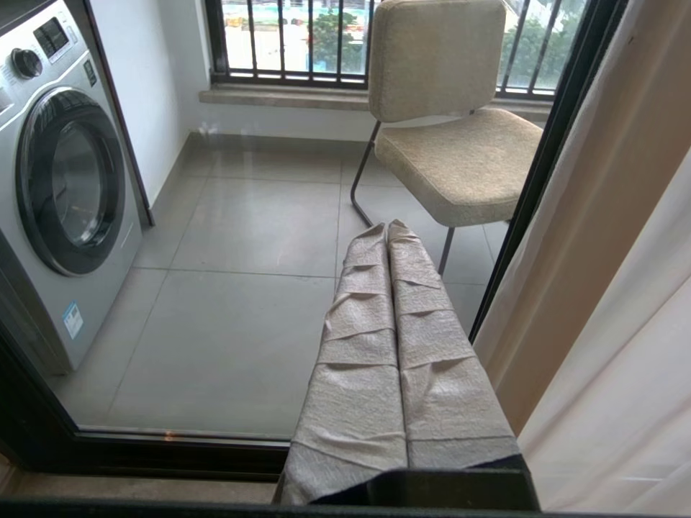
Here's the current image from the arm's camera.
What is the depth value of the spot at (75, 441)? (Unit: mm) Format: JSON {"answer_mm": 1094}
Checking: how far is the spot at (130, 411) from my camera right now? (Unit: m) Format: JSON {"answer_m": 1.244}
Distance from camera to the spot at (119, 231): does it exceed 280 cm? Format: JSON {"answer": false}
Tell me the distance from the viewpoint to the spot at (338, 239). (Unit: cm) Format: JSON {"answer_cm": 173.9}
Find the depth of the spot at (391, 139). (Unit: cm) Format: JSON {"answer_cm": 157.2}
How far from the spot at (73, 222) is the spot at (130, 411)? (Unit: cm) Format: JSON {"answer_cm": 52.4}
